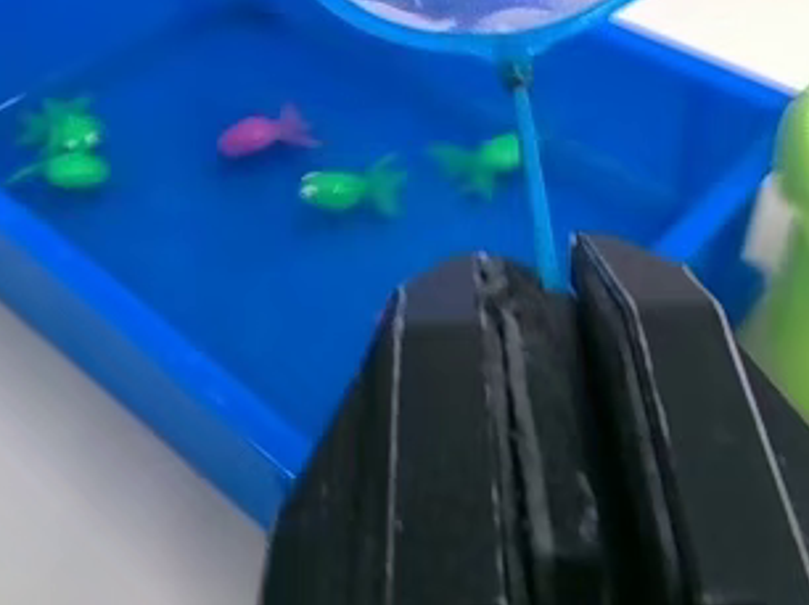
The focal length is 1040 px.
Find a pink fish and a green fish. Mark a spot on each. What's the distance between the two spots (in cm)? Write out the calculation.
Pink fish: pixel (255, 133), depth ≈ 38.8 cm
Green fish: pixel (337, 191), depth ≈ 36.2 cm
Gap in the image plane ≈ 4.1 cm
Depth gap = 38.8 − 36.2 = 2.6 cm
Straight-line distance = √(gap in the image plane² + depth gap²) = √(4.1² + 2.6²) = 4.9 cm
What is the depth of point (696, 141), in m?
0.339
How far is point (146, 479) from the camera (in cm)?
29.9
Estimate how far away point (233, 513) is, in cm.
28.9
